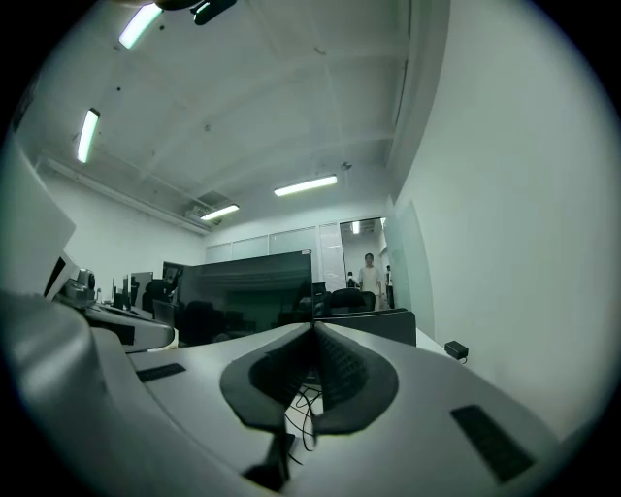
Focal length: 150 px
whats closer to the camera the spot at (439, 170) or the spot at (227, 171)
Answer: the spot at (439, 170)
Is the distance from the camera to the spot at (318, 287) greater than the distance to the spot at (336, 250)?
Answer: no
Find the distance between the spot at (361, 220) and the camera.
Answer: 3.42 m
Please report the distance between the lens and the spot at (304, 113).
Answer: 2.17 m
Determine whether the spot at (301, 119) is located at a distance greater than 5 m from the camera.
Answer: no
